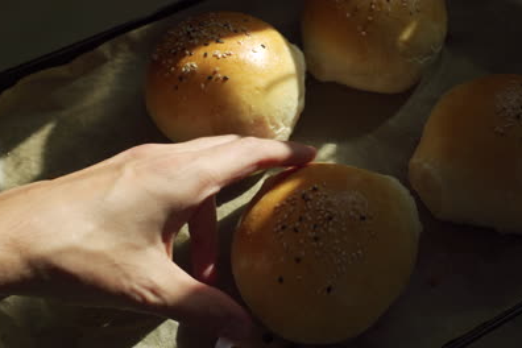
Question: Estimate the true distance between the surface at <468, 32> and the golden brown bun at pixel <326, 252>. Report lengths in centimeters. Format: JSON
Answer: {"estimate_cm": 19.5}

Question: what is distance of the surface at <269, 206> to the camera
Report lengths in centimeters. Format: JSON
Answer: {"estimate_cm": 52.9}

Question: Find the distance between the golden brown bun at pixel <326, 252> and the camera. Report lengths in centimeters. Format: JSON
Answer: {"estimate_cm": 50.7}

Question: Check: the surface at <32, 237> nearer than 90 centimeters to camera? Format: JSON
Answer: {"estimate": true}

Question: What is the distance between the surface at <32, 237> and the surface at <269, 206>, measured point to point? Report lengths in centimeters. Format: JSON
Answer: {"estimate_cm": 12.8}

